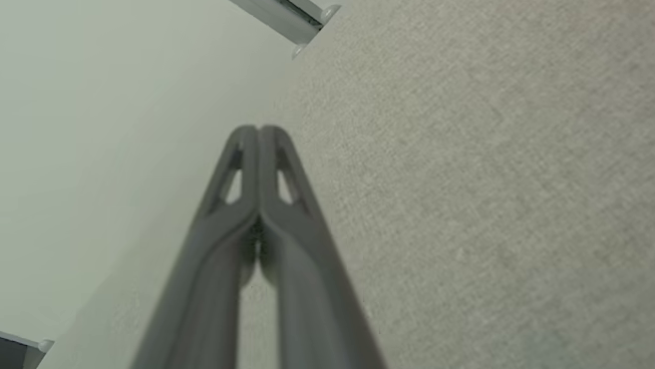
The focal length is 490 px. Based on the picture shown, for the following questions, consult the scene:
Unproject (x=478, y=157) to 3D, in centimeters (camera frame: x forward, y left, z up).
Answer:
(21.0, -6.1, 1.2)

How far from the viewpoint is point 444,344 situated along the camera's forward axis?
0.19 m

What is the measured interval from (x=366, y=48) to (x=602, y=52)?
156mm

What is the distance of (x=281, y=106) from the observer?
0.38 metres

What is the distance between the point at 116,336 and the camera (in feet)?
1.50

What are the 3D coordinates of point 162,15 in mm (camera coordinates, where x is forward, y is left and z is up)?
(640, 234, 238)

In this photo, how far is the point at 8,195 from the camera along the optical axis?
0.81 metres

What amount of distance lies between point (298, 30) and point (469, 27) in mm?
485

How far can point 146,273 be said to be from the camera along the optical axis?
1.534ft

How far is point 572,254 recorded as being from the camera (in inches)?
6.64

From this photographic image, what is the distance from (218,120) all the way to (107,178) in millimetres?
233

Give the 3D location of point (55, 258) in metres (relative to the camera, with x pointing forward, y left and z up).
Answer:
(0.928, 0.538, -0.149)

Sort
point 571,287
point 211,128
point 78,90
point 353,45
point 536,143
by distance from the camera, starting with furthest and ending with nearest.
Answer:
point 211,128
point 78,90
point 353,45
point 536,143
point 571,287

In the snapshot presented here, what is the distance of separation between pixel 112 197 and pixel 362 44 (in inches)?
26.61

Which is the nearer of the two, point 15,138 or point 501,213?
point 501,213

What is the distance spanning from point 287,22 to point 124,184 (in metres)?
0.41

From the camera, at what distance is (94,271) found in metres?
0.97

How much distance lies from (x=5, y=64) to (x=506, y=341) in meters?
0.74

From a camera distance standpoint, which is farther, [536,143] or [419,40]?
[419,40]

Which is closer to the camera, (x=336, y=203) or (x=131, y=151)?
(x=336, y=203)

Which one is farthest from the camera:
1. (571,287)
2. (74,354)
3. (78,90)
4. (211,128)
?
(211,128)

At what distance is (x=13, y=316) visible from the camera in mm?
1020

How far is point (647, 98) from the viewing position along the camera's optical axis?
168mm
